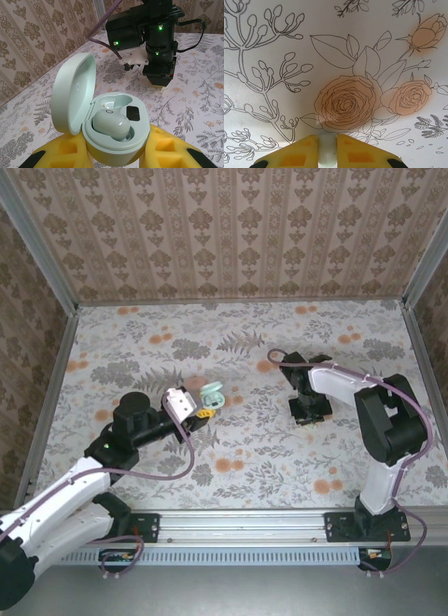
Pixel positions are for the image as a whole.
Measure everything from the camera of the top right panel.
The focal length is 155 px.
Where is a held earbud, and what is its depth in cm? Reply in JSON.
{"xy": [327, 157], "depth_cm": 9.2}
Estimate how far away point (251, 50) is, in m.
0.068
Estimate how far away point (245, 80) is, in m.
0.073
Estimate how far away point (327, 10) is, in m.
0.066
